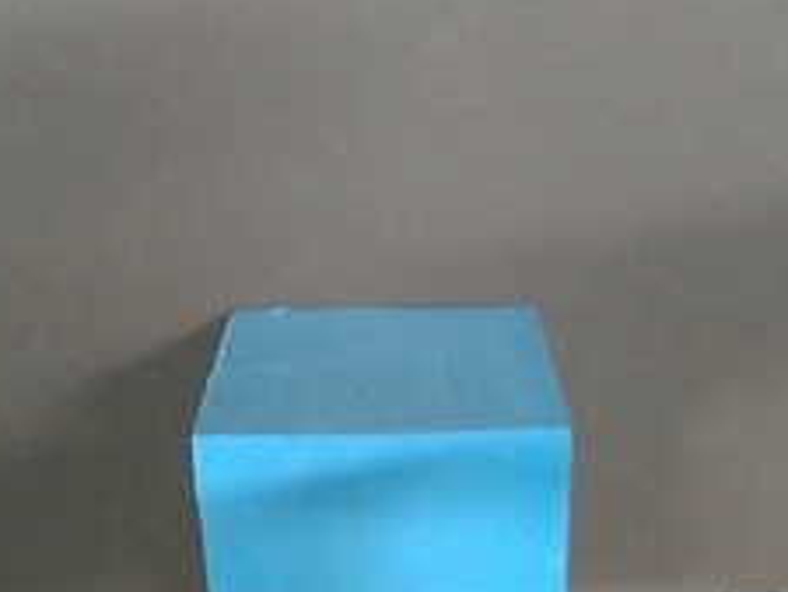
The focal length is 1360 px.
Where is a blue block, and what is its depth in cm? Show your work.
Location: (383, 530)
Opposite edges: (202, 537), (570, 531)
Apparent size = √((570 - 202)² + (537 - 531)²) = 368 px
Real size ≈ 5.7 cm
Depth = focal length × real size / apparent size = 1360 × 5.7 / 368 = 21.1 cm
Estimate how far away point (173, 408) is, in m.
0.273
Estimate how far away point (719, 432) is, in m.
0.278
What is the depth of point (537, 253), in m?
0.269
